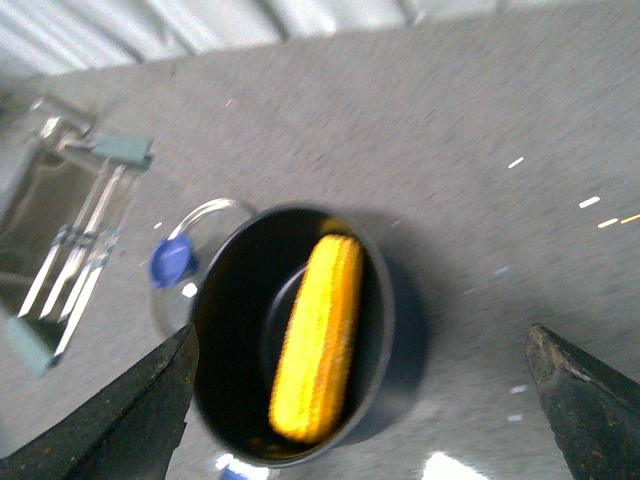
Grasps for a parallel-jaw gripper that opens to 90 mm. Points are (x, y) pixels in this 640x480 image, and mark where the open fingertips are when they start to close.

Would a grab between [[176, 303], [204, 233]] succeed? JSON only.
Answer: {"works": true}

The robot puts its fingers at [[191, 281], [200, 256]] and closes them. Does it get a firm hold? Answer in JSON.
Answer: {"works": false, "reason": "too_narrow"}

